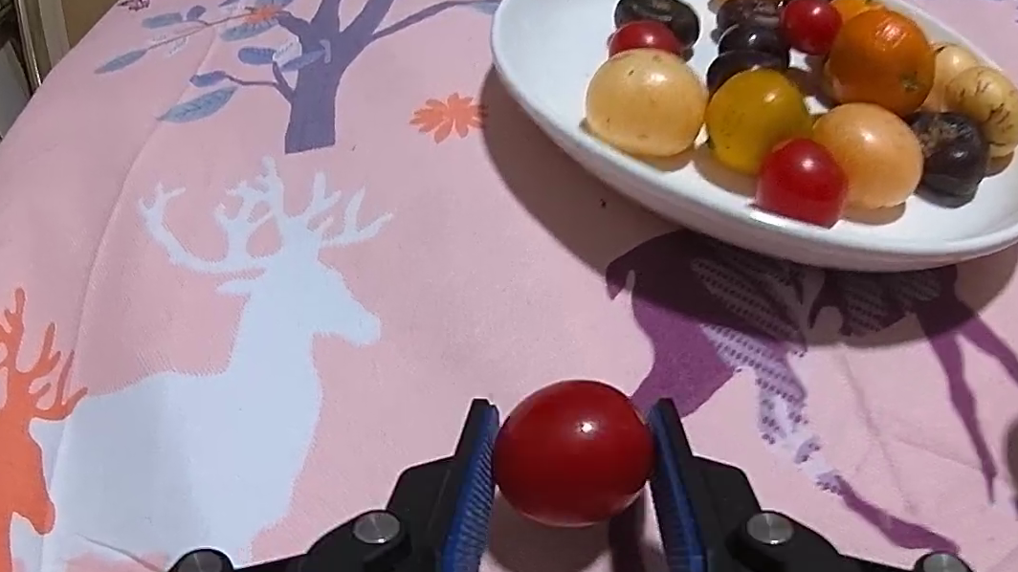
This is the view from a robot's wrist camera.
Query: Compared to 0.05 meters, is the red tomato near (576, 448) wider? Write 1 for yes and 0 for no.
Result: 0
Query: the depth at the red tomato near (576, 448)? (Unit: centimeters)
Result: 10.3 centimeters
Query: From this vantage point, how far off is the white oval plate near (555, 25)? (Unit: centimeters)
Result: 25.5 centimeters
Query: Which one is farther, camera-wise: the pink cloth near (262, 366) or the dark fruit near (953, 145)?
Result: the dark fruit
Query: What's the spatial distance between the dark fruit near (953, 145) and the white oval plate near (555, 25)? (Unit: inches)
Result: 7.1 inches
